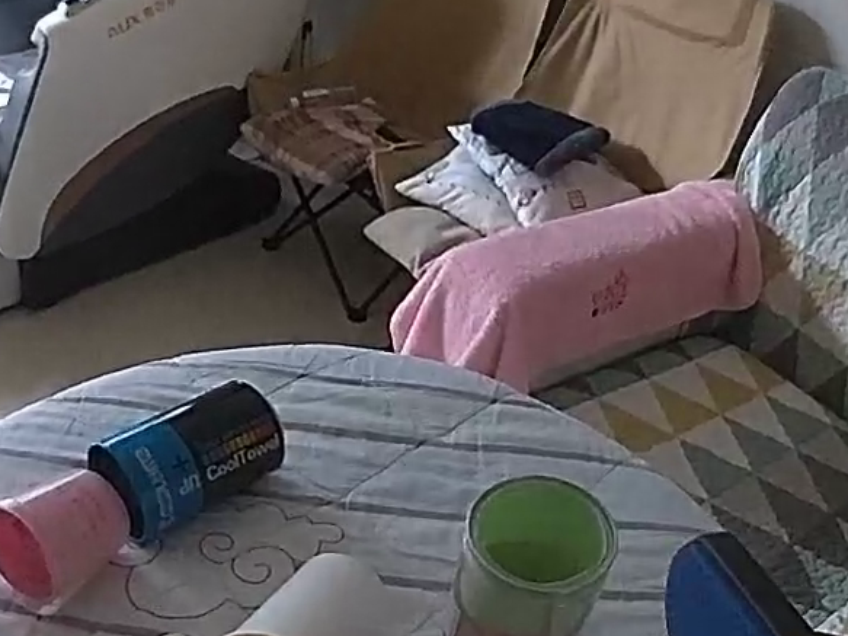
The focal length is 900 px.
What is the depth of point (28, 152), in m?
1.769
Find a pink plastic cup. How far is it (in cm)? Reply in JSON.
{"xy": [50, 536], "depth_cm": 45.0}
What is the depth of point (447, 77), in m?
2.114
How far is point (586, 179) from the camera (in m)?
1.560
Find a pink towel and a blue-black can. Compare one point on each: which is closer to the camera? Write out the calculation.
Pink towel: at (511, 306), depth: about 109.5 cm
Blue-black can: at (204, 451), depth: about 51.9 cm
Compare the depths: 51.9 < 109.5
Closer: blue-black can
